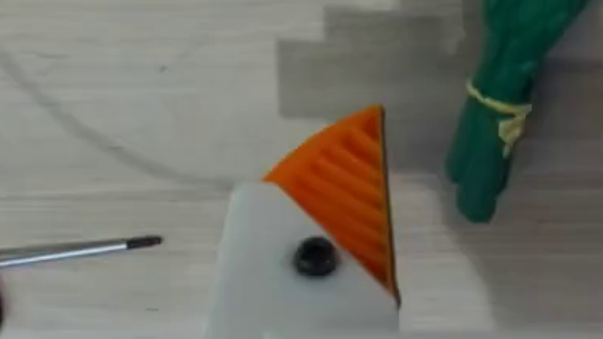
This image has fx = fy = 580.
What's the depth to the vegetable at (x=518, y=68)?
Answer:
18.5 centimetres
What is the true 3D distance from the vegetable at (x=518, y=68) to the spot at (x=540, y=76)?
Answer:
3.2 centimetres
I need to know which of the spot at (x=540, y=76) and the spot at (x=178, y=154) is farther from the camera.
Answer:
The spot at (x=178, y=154)
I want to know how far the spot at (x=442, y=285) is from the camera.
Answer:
26.5 centimetres
